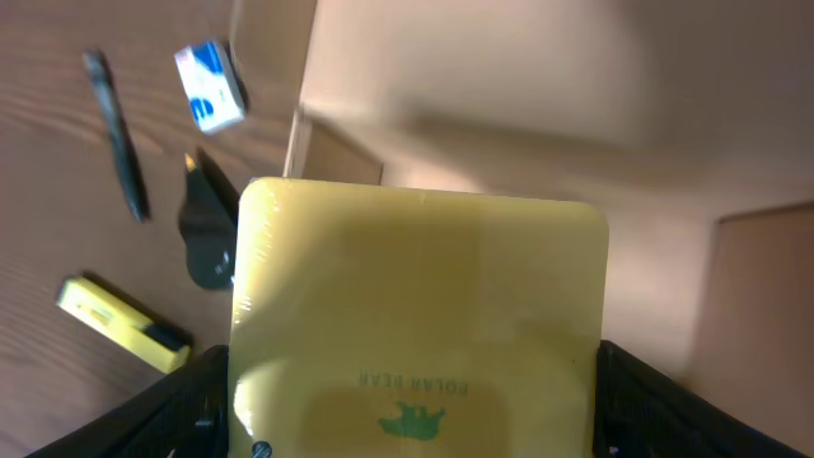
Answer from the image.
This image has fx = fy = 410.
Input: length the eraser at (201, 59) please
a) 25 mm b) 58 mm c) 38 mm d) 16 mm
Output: b)
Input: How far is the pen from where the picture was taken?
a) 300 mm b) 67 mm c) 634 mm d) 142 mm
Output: a)
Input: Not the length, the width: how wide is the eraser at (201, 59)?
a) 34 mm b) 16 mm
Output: a)
